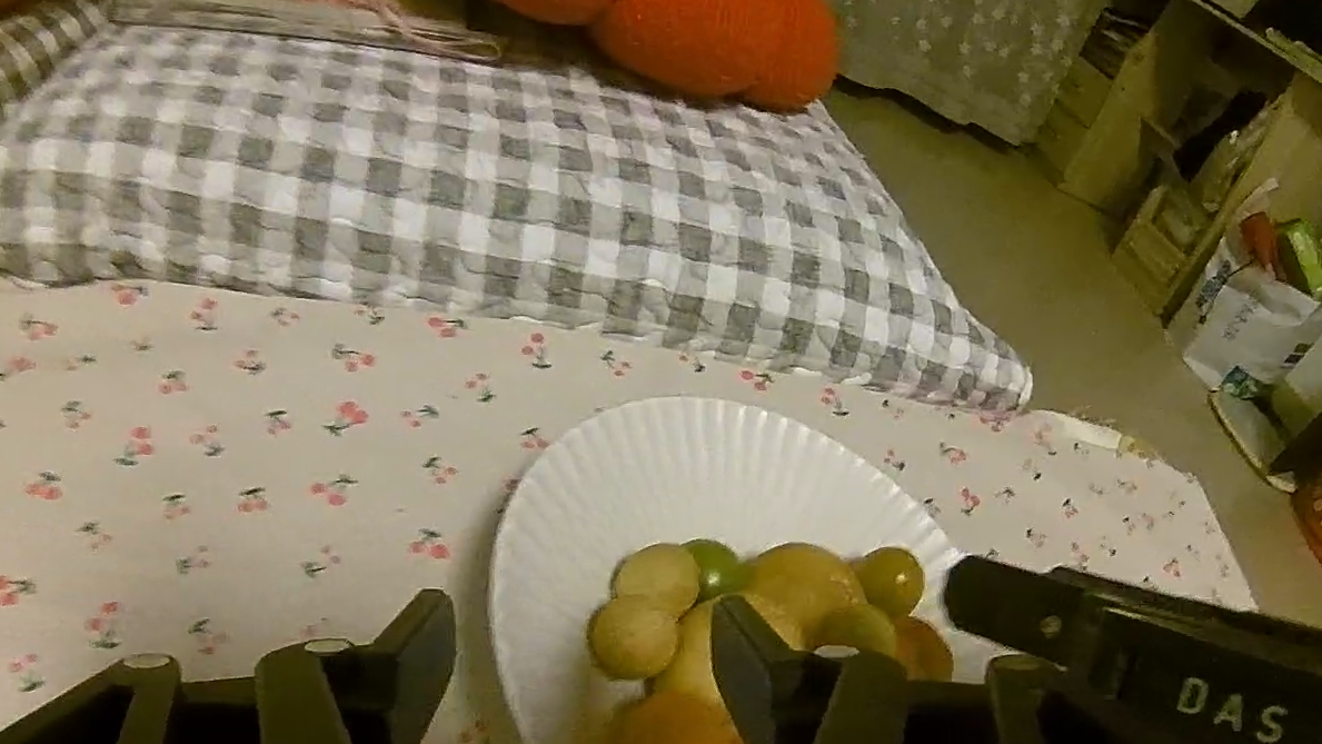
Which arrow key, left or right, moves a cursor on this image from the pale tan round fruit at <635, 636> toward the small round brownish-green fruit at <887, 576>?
Right
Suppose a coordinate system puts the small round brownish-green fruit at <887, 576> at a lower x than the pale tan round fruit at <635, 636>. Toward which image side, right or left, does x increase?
Left
